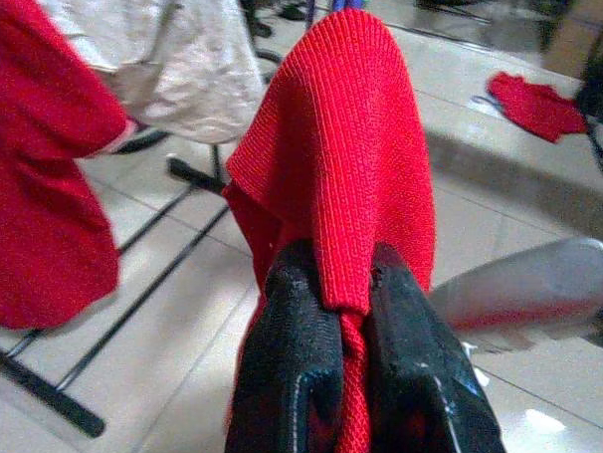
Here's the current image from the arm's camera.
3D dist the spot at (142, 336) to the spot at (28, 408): 23.3 cm
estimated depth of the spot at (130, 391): 80.3 cm
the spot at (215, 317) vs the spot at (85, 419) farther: The spot at (215, 317)
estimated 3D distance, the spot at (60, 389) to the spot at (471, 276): 78.8 cm
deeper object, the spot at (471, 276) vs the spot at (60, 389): The spot at (60, 389)
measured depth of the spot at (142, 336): 87.4 cm
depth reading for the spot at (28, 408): 76.8 cm
